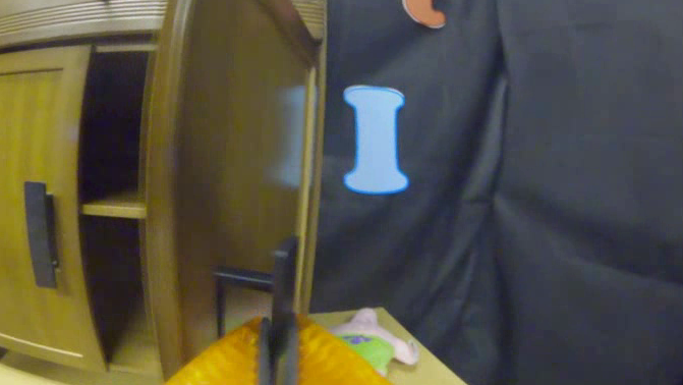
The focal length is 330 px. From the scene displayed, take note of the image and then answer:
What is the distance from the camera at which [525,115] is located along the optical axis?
90.7 centimetres

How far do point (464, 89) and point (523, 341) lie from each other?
0.90m

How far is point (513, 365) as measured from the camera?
0.83 meters

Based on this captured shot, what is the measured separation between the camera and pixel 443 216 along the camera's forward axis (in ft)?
3.04

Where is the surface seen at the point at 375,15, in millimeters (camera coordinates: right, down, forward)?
(117, -548, 784)

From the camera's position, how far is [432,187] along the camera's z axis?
2.926 ft

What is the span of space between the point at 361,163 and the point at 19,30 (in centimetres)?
74.1

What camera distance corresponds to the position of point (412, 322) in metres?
0.97

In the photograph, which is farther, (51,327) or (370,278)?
(370,278)

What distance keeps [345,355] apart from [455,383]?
22.20 inches

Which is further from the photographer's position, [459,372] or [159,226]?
[459,372]

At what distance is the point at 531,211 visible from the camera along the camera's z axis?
87.9cm

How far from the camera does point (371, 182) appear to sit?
80.0 centimetres

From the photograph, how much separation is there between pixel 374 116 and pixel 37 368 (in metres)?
0.96

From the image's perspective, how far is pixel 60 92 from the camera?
246mm

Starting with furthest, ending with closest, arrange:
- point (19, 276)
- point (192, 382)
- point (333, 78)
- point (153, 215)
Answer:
point (333, 78) → point (19, 276) → point (153, 215) → point (192, 382)

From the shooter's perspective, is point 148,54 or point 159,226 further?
point 148,54

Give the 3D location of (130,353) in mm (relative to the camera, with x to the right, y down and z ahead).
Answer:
(-299, 285, 359)

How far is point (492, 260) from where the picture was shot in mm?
993

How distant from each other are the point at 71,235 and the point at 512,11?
4.582 feet

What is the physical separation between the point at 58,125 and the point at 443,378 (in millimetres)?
759

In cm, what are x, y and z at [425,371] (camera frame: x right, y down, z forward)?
(18.6, 39.4, 54.5)

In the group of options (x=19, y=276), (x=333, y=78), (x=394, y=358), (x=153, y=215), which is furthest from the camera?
(x=333, y=78)
